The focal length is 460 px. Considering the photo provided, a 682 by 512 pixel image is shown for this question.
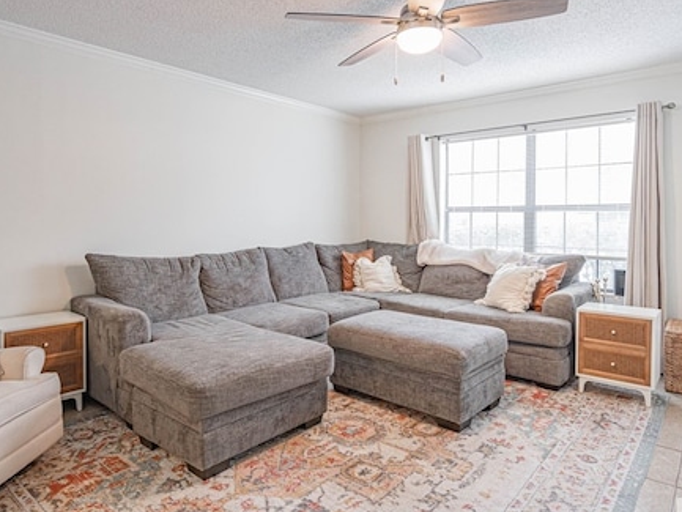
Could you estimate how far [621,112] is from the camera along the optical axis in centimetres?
388

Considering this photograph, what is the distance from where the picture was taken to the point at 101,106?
10.9 feet

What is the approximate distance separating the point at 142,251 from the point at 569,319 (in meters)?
3.29

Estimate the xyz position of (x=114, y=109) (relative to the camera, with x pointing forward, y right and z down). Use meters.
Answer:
(3.39, -1.71, -1.11)

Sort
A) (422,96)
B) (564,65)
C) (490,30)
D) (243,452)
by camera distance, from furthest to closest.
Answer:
(422,96) > (564,65) > (490,30) > (243,452)

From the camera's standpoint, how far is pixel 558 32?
9.61ft

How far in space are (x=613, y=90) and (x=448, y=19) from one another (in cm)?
255

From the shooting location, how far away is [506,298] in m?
3.75

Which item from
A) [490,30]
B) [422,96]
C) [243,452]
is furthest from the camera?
[422,96]

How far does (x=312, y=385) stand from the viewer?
268 cm

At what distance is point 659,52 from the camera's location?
11.0 feet

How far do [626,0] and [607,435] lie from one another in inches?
95.8

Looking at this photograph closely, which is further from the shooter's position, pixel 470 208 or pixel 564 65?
pixel 470 208

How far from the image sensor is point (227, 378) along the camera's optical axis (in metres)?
2.21

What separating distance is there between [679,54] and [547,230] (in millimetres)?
1753

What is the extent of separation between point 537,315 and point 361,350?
1.43 meters

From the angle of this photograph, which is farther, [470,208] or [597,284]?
[470,208]

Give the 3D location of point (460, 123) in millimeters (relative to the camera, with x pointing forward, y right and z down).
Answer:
(4842, 1267, -1410)

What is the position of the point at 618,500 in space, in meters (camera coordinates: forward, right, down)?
(2.10, 1.21, 1.06)

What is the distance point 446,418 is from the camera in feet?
8.96

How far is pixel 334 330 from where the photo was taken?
10.6 ft

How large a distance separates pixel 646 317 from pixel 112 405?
3.46 metres
